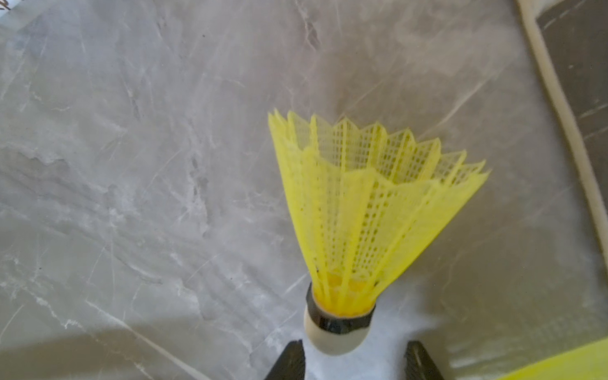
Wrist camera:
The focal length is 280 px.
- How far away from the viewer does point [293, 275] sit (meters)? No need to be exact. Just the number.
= 0.13
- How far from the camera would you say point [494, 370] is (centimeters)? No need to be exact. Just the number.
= 9
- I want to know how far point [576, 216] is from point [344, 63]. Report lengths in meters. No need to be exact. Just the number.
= 0.10
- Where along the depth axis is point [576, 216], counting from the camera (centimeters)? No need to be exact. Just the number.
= 8
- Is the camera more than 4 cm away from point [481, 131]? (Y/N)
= Y.
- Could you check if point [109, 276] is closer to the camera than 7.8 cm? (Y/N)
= N.
